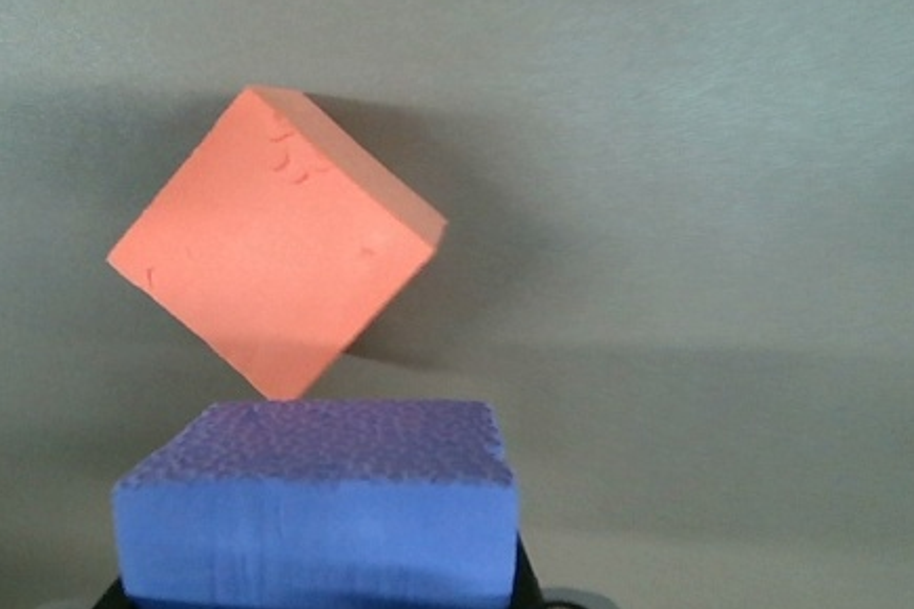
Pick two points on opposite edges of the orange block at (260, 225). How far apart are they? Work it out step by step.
Physical span ≈ 6.1 cm
Endpoints: (186, 163), (372, 319)
Span in the image = √((372 - 186)² + (319 - 163)²) = 243 px
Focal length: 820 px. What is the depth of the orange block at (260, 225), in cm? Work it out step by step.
Distance = focal length × physical span / span in the image = 820 × 6.1 / 243 = 20.6 cm
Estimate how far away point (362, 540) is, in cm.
11.7
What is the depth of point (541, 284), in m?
0.26
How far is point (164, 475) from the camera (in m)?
0.12
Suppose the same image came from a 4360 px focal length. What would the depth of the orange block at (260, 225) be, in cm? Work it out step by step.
Distance = focal length × physical span / span in the image = 4360 × 6.1 / 243 = 109.4 cm
